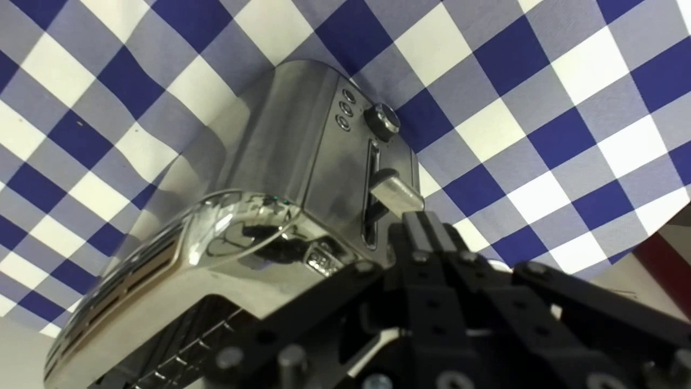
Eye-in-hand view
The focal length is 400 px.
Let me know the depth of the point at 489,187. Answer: Its depth is about 35.2 cm.
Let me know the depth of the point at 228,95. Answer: Its depth is about 31.4 cm.
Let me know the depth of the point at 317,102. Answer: Its depth is about 23.7 cm.
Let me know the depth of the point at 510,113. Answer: Its depth is about 31.3 cm.
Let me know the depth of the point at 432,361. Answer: Its depth is about 7.8 cm.
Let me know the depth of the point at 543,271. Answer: Its depth is about 12.1 cm.
